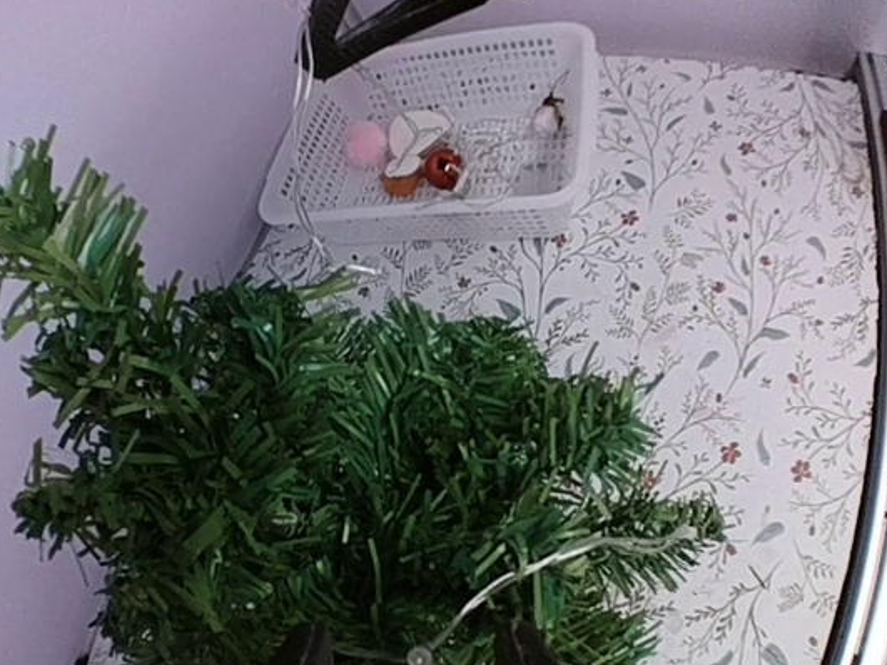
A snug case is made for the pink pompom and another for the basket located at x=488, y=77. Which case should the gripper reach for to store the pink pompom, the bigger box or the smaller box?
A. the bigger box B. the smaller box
B
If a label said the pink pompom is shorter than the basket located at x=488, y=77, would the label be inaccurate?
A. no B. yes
A
